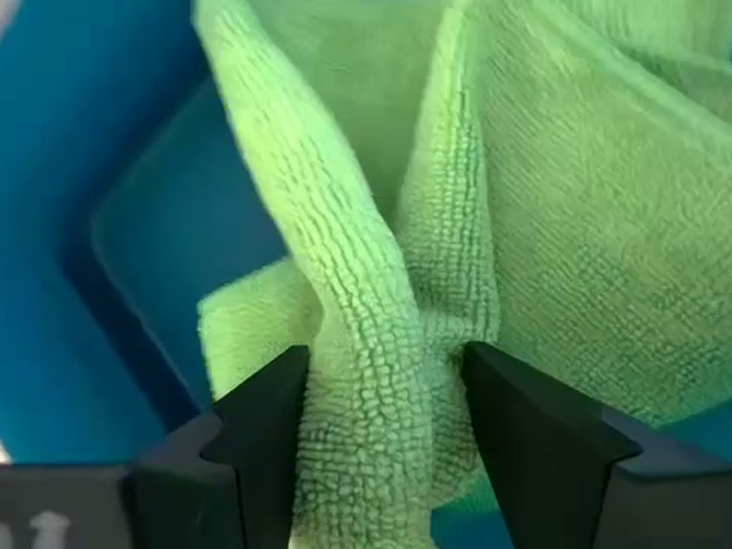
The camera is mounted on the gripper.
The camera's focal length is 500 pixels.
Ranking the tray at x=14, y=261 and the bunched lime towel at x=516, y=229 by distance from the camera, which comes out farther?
The farther one is the tray.
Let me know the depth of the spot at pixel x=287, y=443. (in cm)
The camera is 8.0 centimeters from the spot at pixel x=287, y=443.
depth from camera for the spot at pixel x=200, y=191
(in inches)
Looks like 7.0 inches.
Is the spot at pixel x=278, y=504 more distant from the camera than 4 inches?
no
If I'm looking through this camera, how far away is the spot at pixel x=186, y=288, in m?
It's roughly 0.186 meters from the lens.
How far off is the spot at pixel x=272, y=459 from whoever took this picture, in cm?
Estimated at 7.0 centimeters.
